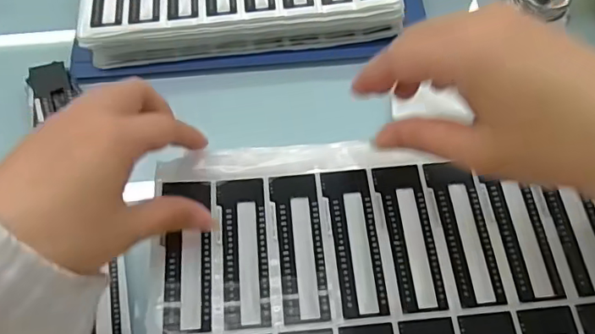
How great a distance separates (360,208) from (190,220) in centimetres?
10.1

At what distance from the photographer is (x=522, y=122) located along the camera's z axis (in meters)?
0.199

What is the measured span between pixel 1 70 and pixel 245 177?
427mm

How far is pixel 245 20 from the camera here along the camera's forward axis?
0.412m

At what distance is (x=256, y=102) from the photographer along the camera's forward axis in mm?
482

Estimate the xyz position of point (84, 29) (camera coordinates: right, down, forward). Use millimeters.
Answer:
(-175, -113, 411)

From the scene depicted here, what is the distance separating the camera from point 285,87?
48.2 cm

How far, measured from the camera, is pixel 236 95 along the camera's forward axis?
1.563ft

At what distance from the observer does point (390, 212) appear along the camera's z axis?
312 mm

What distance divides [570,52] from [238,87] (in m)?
0.327

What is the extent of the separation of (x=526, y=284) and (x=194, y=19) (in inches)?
12.12

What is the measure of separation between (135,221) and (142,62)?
0.744 ft

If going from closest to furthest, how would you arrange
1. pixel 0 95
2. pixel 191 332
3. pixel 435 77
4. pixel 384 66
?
pixel 435 77
pixel 384 66
pixel 191 332
pixel 0 95

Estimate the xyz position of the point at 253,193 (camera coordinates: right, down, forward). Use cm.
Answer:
(-2.7, 1.5, 31.7)

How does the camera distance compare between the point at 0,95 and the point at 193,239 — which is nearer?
the point at 193,239

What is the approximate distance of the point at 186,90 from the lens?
0.460 meters

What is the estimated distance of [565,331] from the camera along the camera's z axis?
0.929 ft

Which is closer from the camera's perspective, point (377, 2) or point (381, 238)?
point (381, 238)

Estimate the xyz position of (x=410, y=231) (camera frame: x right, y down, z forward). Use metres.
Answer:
(0.066, 0.037, 0.307)

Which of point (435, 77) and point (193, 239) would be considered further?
point (193, 239)

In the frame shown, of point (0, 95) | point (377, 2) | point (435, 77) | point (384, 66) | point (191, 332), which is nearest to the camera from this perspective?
point (435, 77)

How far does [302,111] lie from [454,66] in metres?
0.287

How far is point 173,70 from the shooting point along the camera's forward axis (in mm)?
447
